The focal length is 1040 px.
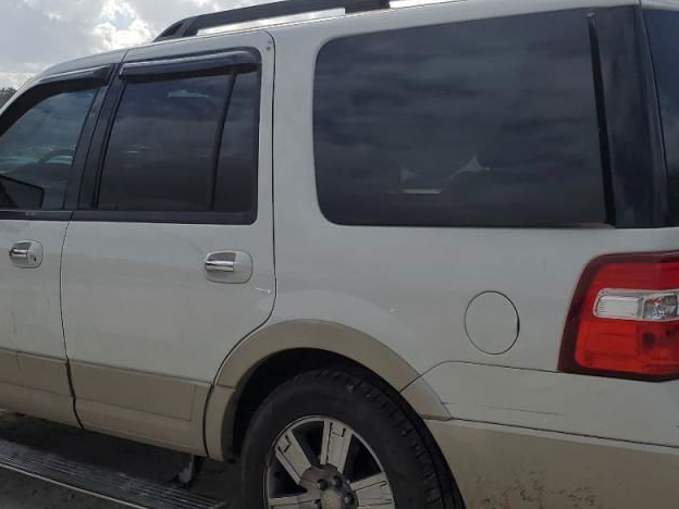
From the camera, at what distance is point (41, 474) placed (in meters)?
4.24

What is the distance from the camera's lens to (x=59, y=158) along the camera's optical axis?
4.42m

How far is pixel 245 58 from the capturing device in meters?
3.77

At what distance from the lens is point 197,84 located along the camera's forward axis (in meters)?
3.91

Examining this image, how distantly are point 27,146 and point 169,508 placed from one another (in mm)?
1793

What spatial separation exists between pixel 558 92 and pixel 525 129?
14cm

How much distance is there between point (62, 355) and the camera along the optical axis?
4307mm

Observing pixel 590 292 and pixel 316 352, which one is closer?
pixel 590 292

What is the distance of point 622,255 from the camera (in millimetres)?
2745

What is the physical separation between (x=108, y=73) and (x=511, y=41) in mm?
1920

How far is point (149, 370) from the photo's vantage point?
395 centimetres

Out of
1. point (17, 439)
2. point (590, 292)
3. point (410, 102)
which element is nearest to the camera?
point (590, 292)

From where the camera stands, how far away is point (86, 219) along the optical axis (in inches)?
165

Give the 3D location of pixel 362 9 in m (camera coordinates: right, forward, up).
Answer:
(0.08, 3.64, 0.84)

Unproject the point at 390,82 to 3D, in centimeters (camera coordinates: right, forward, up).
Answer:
(16, 333, 54)

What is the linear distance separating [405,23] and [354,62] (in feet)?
0.72

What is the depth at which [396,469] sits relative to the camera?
317cm

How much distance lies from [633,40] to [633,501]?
1.26 metres

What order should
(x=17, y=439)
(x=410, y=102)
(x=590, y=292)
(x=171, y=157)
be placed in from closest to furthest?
1. (x=590, y=292)
2. (x=410, y=102)
3. (x=171, y=157)
4. (x=17, y=439)

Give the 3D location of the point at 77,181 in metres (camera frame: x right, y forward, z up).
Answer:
(-1.06, 4.30, 0.29)

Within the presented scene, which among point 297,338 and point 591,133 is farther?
point 297,338

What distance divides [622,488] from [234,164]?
175 cm

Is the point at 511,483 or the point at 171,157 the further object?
the point at 171,157
